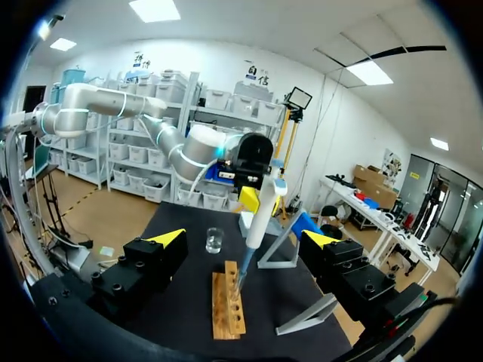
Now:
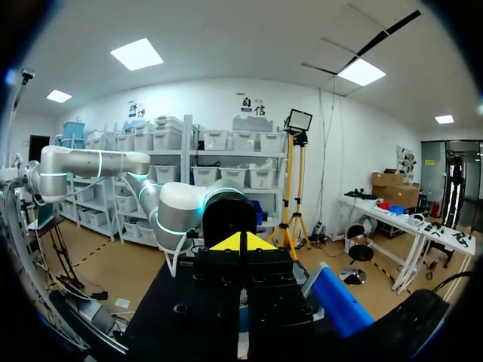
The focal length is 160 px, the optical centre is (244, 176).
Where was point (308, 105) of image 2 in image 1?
[310, 86]
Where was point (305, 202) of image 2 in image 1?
[288, 174]
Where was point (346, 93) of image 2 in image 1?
[349, 85]
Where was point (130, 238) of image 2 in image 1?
[117, 187]
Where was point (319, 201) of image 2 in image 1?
[301, 176]
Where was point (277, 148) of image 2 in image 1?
[273, 119]
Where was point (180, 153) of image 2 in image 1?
[181, 107]
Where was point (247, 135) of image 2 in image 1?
[247, 100]
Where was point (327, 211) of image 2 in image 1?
[307, 188]
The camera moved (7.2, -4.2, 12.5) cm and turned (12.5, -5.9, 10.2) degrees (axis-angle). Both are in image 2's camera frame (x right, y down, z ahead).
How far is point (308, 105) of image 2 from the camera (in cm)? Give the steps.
In image 1: (310, 86)
Lens distortion: too large to triangulate
Depth: about 231.5 cm
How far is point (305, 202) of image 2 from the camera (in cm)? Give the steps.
In image 1: (288, 174)
Lens distortion: small
Corrected for the turn = (288, 174) rotated by (-12.5, 5.9, -10.2) degrees = (309, 200)
Shift in x = 309 - 305 = 4 px, too small to triangulate
Depth: about 241.8 cm
